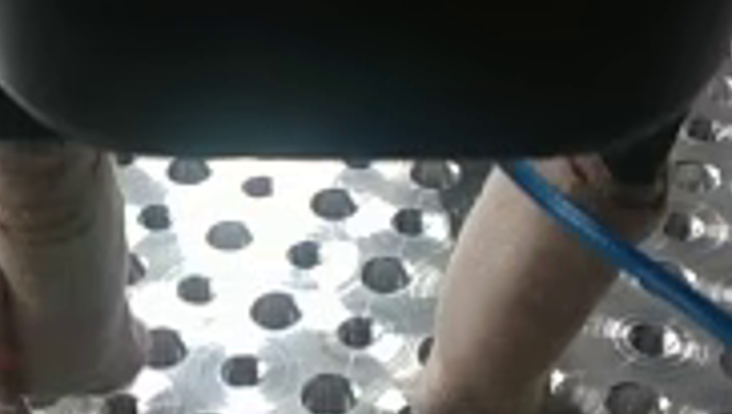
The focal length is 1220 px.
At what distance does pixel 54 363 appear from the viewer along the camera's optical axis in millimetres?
147

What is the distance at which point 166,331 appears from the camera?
19.4cm

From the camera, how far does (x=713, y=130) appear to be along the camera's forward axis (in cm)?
23.8

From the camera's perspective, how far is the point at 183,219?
0.214 m

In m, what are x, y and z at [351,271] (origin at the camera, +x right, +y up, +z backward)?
(-0.002, -0.011, -0.205)

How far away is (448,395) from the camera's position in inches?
6.56

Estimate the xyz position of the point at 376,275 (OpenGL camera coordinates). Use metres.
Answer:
(0.002, -0.011, -0.205)

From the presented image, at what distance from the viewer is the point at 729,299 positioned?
20.3 cm

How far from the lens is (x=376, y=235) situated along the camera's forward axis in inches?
8.37

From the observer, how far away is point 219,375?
186 mm

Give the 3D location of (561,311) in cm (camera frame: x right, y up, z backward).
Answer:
(2.3, -1.2, -14.5)

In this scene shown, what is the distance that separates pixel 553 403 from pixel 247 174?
7.3cm

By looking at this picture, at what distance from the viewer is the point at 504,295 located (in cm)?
14.6
